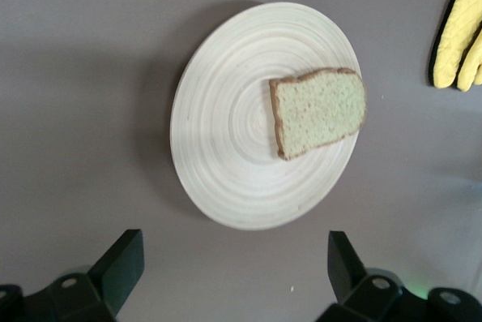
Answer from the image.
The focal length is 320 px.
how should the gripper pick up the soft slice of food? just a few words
gently, by its edges, without squeezing
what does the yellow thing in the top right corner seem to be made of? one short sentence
it looks like soft fabric or foam, though it's hard to be sure.
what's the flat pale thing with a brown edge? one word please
bread
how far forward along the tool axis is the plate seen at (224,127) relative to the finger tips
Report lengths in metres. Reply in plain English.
Around 0.249 metres forward.
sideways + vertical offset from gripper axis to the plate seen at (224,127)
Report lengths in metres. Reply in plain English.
0.030 metres to the left and 0.045 metres up should do it.
